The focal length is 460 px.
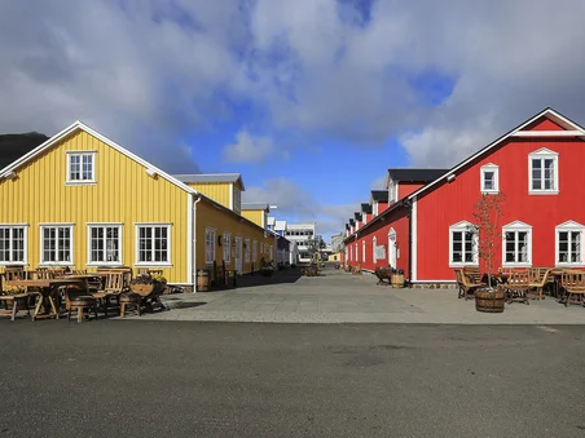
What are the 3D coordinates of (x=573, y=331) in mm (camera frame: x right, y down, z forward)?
(5638, 2256, 9000)

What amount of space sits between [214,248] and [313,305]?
8798 millimetres

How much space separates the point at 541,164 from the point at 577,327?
11.8 metres

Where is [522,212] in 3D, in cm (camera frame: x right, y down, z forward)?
(968, -27, 1902)

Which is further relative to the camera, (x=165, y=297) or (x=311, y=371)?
(x=165, y=297)

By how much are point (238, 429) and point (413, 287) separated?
16020 millimetres

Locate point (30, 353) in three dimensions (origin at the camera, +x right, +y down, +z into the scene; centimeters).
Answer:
(-397, 204, 717)

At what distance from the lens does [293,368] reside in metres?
6.21

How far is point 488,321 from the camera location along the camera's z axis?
34.1 feet

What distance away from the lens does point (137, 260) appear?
59.1 ft

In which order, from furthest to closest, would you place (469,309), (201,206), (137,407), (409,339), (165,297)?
(201,206) > (165,297) > (469,309) > (409,339) > (137,407)

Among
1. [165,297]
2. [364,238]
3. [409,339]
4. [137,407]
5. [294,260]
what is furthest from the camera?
[294,260]

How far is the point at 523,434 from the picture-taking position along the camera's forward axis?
3.97 meters

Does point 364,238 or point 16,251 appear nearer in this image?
point 16,251

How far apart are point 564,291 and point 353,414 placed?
12.1m

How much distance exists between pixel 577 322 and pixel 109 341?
32.2 feet

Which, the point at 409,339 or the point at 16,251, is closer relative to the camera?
the point at 409,339

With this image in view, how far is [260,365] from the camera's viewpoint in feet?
21.1

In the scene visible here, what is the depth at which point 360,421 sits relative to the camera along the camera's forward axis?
4.32 m

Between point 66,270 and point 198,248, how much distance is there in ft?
15.3

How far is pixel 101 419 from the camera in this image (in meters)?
4.44

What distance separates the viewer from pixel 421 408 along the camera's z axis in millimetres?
4631

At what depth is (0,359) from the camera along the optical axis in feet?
22.3
